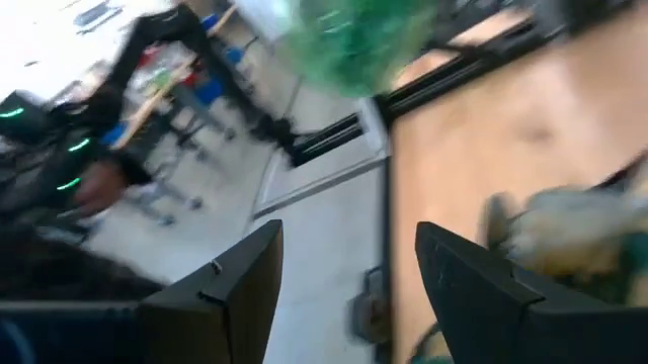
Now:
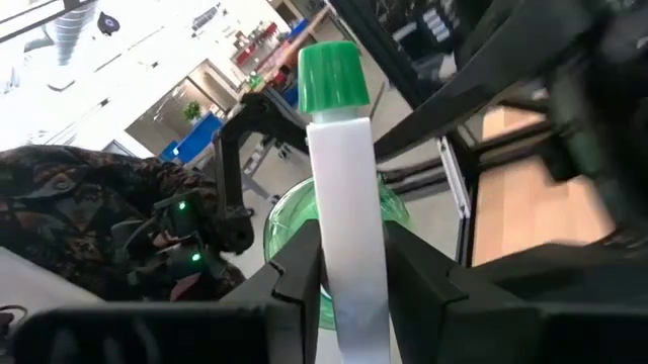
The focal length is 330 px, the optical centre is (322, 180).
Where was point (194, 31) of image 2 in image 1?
[82, 28]
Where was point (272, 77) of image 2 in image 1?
[182, 74]
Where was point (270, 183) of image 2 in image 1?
[189, 188]
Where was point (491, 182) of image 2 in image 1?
[405, 124]
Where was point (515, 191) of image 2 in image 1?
[427, 126]
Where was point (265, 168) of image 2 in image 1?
[182, 172]
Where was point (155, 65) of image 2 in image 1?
[32, 63]
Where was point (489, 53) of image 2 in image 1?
moved
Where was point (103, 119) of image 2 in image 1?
out of view
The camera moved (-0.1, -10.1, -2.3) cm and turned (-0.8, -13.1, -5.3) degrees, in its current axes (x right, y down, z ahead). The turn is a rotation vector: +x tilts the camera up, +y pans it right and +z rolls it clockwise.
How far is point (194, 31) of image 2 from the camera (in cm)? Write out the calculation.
Same point in image 1: (82, 28)
Lens distortion: small
Without the rotation = (82, 28) rotated by (0.8, 13.1, 5.3) degrees = (194, 25)
Disparity in y = 25 - 31 = -6 px, too small to triangulate
Depth ≈ 484.2 cm
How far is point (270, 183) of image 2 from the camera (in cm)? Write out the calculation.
Same point in image 1: (189, 188)
Lens distortion: small
Without the rotation = (189, 188) rotated by (0.8, 13.1, 5.3) degrees = (271, 175)
Disparity in y = 175 - 183 = -8 px, too small to triangulate
Depth ≈ 391.5 cm
